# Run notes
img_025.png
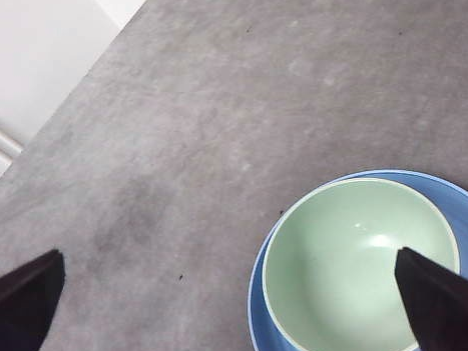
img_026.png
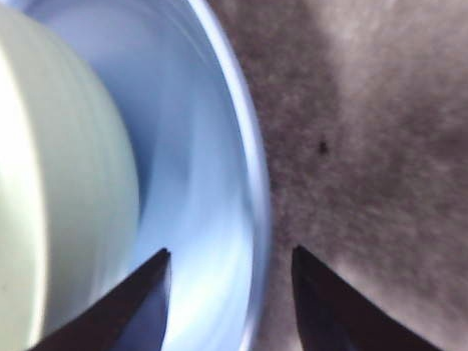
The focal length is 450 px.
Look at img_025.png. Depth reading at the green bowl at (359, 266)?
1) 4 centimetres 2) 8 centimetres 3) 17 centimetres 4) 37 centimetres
4
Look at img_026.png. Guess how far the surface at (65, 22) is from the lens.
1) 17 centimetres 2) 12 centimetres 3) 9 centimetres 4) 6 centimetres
1
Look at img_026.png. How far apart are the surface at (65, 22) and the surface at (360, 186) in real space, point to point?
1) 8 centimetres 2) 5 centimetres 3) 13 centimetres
3
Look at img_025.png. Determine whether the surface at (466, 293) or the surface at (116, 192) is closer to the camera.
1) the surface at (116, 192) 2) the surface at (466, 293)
2
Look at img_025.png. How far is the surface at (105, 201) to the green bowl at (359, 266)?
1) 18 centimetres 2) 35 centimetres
2
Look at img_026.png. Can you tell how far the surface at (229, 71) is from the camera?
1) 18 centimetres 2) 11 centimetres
2
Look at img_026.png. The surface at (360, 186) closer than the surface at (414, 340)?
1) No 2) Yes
1
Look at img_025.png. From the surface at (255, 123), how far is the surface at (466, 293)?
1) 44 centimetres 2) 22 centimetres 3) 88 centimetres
1
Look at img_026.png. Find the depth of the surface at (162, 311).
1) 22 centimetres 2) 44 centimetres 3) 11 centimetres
3
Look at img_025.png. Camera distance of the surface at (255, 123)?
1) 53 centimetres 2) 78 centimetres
1
